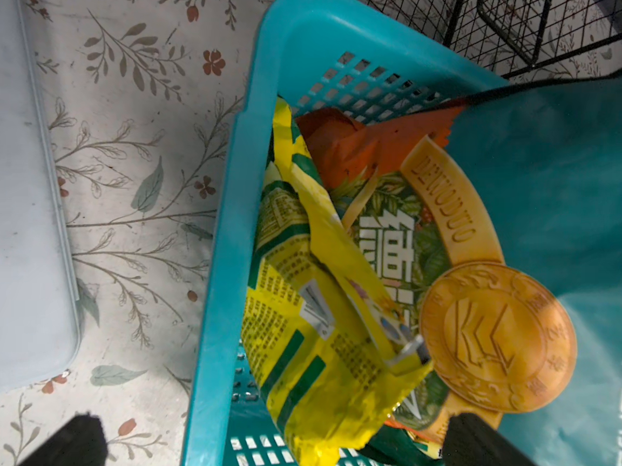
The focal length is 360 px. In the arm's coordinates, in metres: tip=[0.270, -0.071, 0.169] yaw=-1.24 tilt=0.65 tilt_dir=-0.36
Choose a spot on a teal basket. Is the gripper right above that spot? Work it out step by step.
Teal basket: at (336, 55)
Spot straight below the gripper: (212, 365)
Gap right in the picture ≈ 0.069 m
Gap up in the picture ≈ 0.133 m
Picture right, in the arm's axes = (cos(yaw), sin(yaw)) = (cos(-1.24), sin(-1.24)) = (0.325, -0.946)
Picture up, in the arm's axes = (-sin(yaw), cos(yaw)) = (0.946, 0.325)
Move = gap right · picture right + gap up · picture up = 0.069 · (0.325, -0.946) + 0.133 · (0.946, 0.325) = (0.148, -0.022) m
Goal = tip + move = (0.270, -0.071) + (0.148, -0.022) = (0.418, -0.093) m
Length of the move = √(0.148² + (-0.022)²) = 0.150 m
Lined up (within 0.02 m)? 0.150 ≥ 0.02, so no
